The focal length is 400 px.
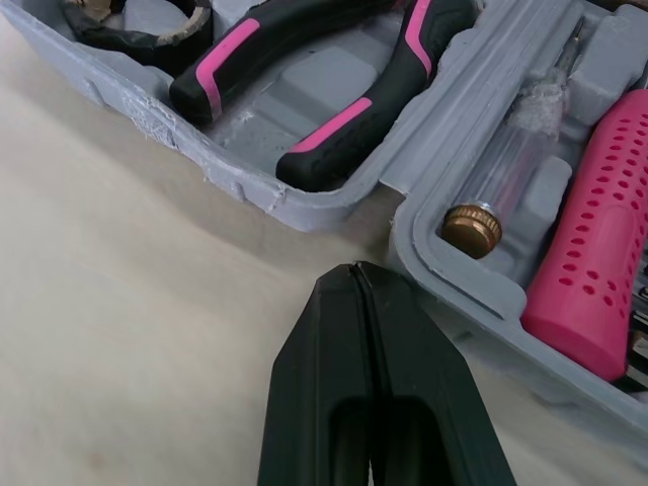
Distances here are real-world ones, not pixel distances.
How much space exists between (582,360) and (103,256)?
115 mm

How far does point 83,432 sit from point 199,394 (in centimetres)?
2.5

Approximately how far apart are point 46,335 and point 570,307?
0.392 feet

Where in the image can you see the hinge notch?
[390, 207]

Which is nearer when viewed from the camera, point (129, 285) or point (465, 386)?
point (465, 386)

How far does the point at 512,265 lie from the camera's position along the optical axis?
10.0cm

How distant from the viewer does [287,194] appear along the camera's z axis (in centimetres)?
8.9

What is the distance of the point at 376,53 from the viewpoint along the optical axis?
12.9cm

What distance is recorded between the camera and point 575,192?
0.11 m

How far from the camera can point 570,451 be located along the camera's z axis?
92 mm

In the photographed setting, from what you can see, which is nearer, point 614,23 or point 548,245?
point 548,245

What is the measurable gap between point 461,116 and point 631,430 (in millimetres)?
81

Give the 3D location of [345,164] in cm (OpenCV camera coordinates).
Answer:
(0.5, -2.1, 10.1)

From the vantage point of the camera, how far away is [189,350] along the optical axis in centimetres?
9.3

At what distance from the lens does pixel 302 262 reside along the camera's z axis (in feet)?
0.35

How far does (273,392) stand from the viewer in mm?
61

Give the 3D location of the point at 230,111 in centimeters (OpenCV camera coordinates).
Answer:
(-2.8, -3.9, 11.3)
